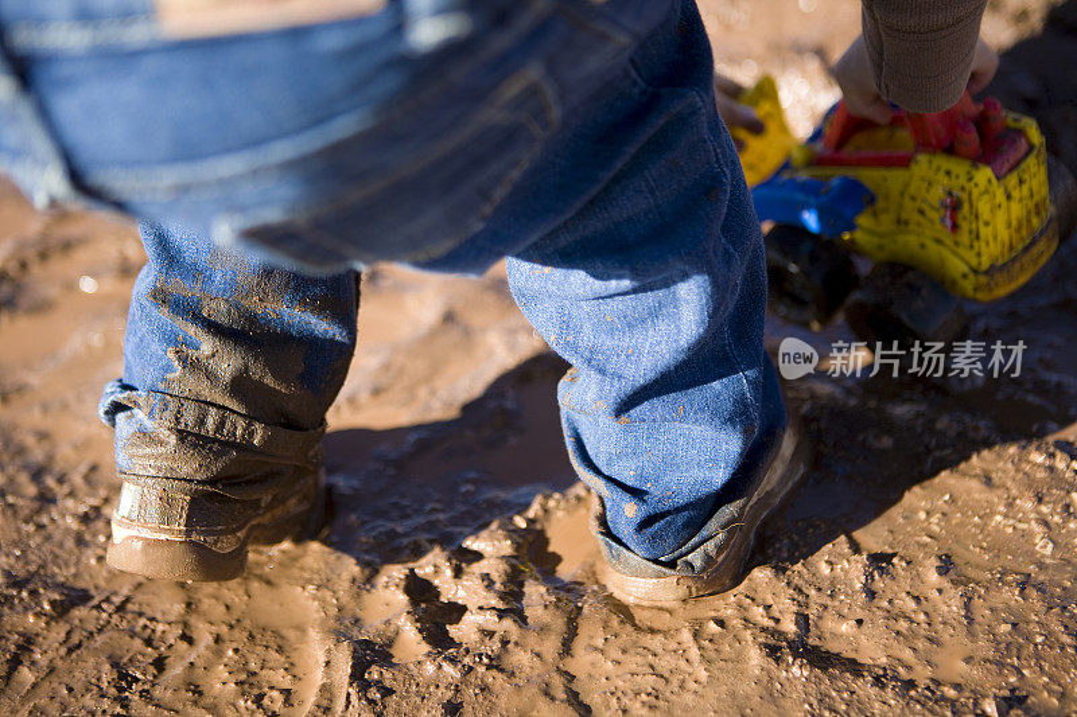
approx. length of the rolled-up jean cuff seen at [203, 444] (m): 0.124
real distance the muddy boot seen at [206, 527] to the boot sole seen at [199, 553] (m): 0.015
